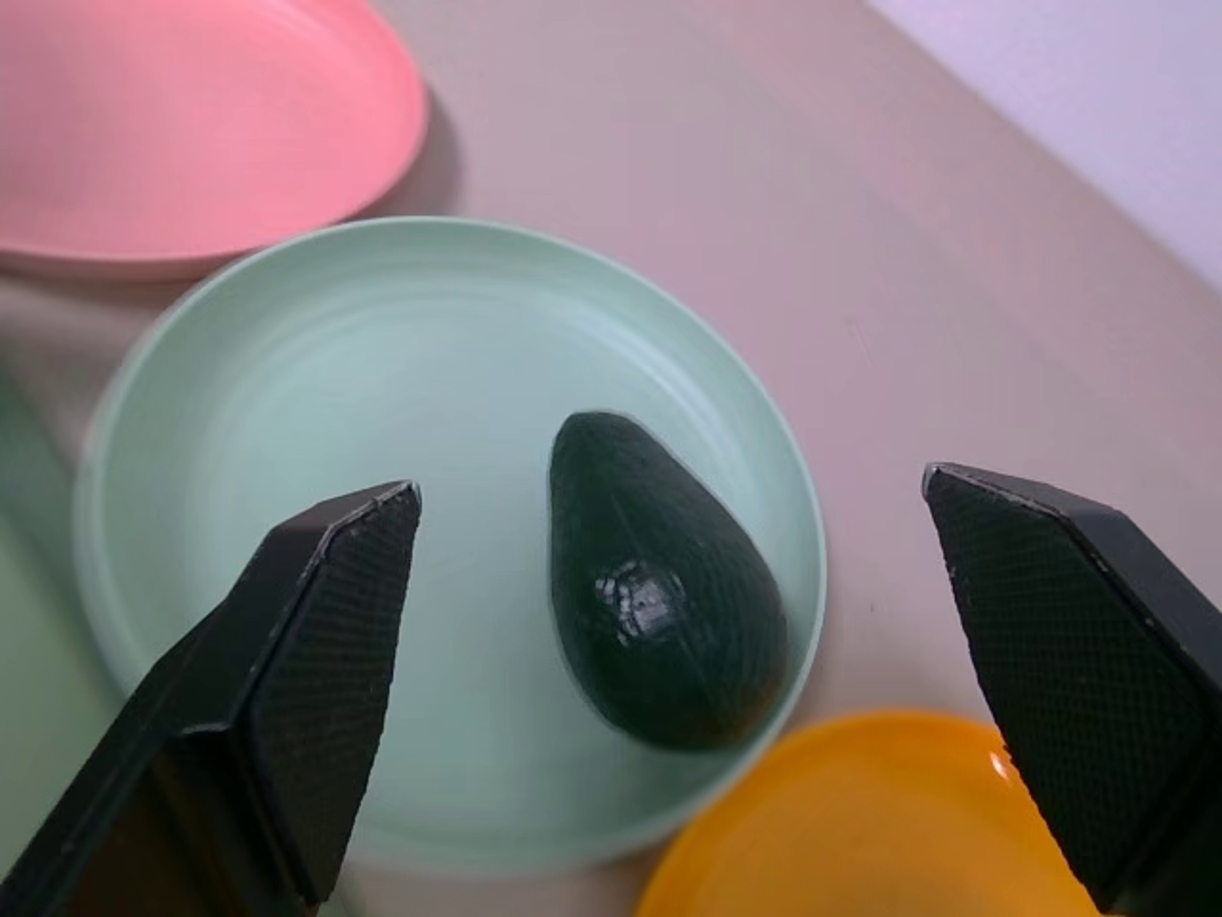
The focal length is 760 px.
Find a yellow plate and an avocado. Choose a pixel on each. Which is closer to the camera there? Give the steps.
Yellow plate: pixel (881, 812), depth ≈ 19.5 cm
Avocado: pixel (669, 612), depth ≈ 16.6 cm
Comparison: 16.6 < 19.5
Answer: avocado
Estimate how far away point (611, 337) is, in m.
0.263
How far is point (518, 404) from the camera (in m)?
0.240
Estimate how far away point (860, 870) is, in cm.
18.6
